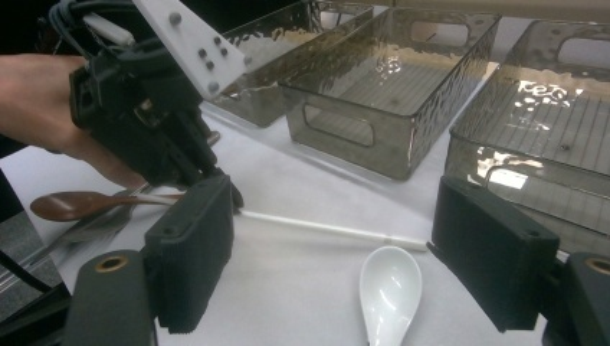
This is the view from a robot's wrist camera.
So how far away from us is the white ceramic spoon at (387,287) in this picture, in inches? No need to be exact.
9 in.
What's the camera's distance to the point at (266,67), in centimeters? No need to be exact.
Somewhere near 37 cm.
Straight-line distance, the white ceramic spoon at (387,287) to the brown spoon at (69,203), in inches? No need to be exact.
Best guess: 12 in.
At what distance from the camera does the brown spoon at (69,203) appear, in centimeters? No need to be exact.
The depth is 31 cm.
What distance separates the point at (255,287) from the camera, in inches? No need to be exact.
10 in.
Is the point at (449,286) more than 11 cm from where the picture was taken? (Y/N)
Y.
